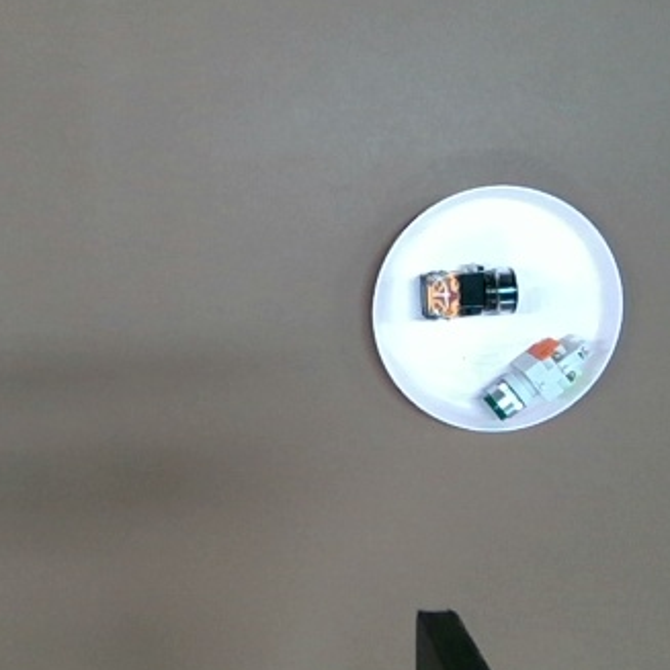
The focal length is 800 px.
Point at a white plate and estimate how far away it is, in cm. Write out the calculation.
Location: (519, 228)
Opposite edges: (373, 309), (621, 309)
Size in the image = 621 − 373 = 248 px
Actual size ≈ 18.4 cm
Depth = focal length × actual size ÷ size in the image = 800 × 18.4 ÷ 248 = 59.4 cm
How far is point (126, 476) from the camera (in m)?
0.641
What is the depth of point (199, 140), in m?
0.600
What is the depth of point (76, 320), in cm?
62.5
